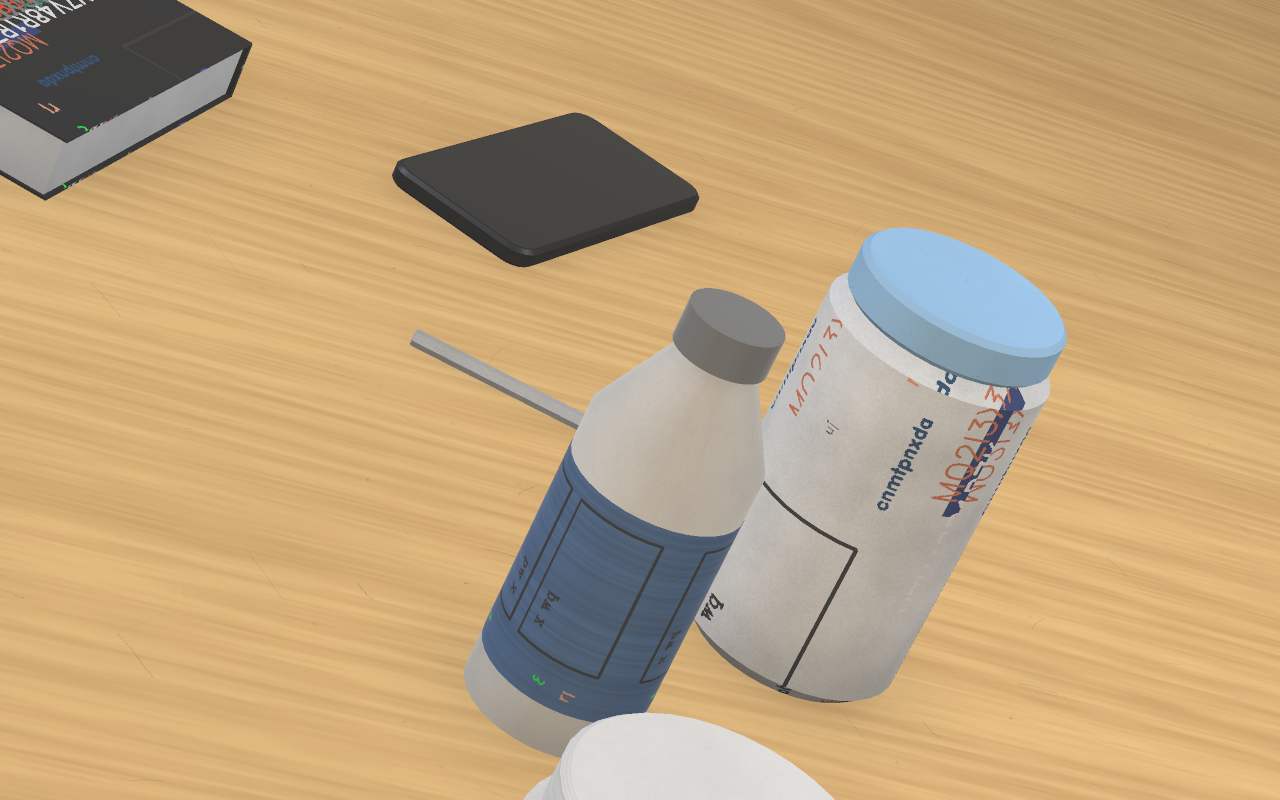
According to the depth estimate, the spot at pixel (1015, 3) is 179 cm from the camera.
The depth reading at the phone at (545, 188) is 132 cm.
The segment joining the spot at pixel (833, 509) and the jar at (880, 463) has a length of 2 cm.
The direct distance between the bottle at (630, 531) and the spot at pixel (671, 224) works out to 41 cm.
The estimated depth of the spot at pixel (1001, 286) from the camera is 106 cm.
